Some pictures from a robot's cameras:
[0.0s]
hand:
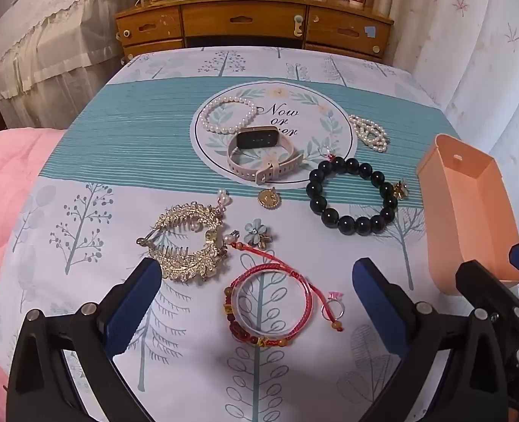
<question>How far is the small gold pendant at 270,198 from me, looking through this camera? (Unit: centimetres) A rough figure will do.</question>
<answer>20 centimetres</answer>
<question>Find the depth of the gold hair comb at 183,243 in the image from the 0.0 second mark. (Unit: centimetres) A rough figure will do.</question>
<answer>19 centimetres</answer>
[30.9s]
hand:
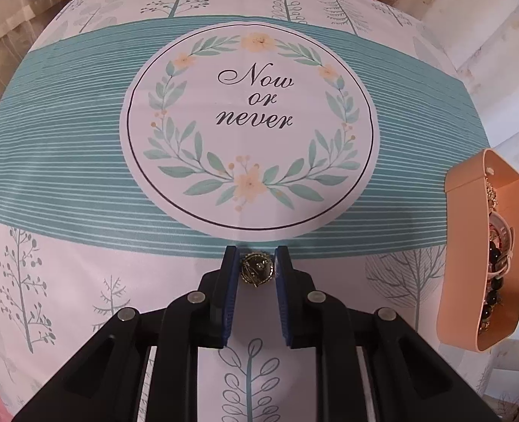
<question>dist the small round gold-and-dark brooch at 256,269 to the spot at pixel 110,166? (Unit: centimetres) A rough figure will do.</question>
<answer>12 centimetres</answer>
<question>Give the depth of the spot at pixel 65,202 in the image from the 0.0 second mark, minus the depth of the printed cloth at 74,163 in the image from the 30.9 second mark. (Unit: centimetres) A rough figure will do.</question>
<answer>7 centimetres</answer>
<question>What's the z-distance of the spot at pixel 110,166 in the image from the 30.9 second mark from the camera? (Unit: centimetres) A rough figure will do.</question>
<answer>13 centimetres</answer>
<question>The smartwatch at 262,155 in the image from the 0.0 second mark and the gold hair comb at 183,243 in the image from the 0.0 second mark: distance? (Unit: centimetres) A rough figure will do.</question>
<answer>12 centimetres</answer>
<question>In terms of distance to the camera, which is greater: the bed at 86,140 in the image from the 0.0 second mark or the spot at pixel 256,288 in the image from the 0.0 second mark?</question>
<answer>The bed at 86,140 in the image from the 0.0 second mark</answer>
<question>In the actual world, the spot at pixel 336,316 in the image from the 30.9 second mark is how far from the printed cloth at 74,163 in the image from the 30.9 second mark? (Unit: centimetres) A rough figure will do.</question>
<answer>19 centimetres</answer>
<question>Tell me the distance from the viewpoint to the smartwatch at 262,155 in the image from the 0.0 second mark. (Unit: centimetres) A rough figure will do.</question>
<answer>24 centimetres</answer>
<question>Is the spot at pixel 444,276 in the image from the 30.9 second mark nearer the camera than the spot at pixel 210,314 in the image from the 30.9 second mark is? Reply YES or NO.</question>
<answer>NO</answer>
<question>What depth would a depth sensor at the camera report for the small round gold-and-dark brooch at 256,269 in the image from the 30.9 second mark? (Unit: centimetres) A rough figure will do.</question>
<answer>13 centimetres</answer>
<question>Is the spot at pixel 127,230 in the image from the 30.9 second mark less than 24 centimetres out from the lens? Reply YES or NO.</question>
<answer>YES</answer>
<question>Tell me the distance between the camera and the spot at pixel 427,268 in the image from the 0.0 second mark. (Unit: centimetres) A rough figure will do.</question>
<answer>17 centimetres</answer>
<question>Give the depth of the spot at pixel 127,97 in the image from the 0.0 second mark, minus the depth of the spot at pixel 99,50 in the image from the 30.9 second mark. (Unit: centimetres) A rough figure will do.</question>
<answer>15 centimetres</answer>
